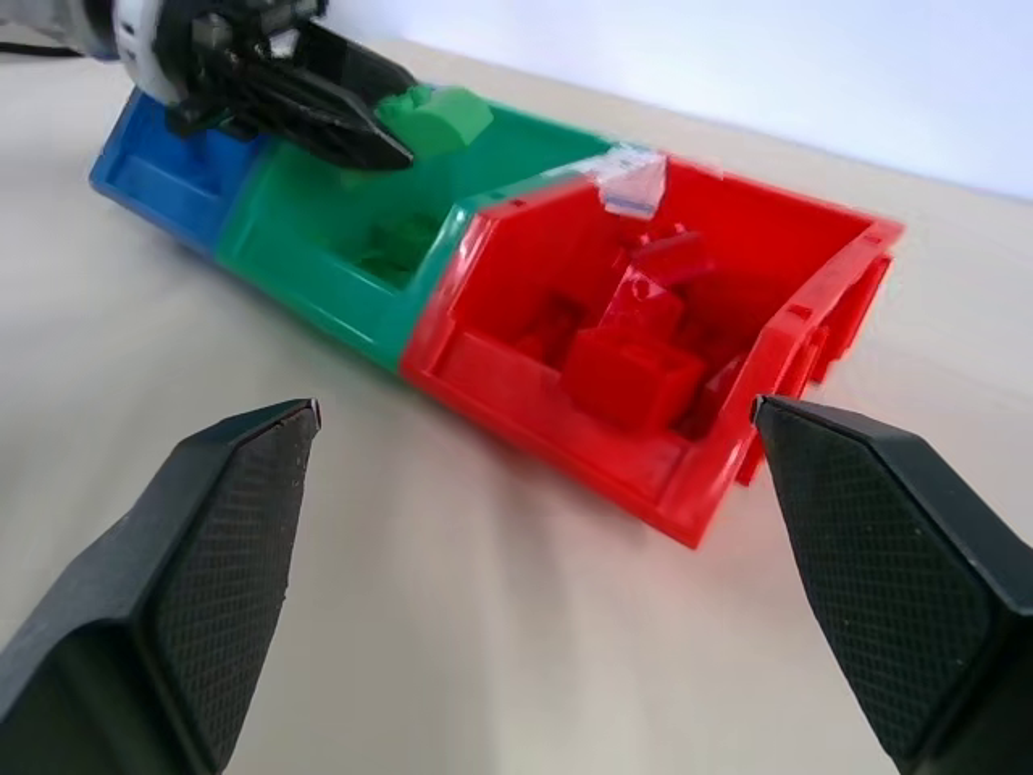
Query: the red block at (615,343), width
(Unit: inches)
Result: 4.8 in
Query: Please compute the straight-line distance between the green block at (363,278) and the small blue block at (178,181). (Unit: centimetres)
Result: 12.5 cm
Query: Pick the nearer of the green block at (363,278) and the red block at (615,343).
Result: the red block
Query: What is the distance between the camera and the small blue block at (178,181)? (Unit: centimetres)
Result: 29.9 cm
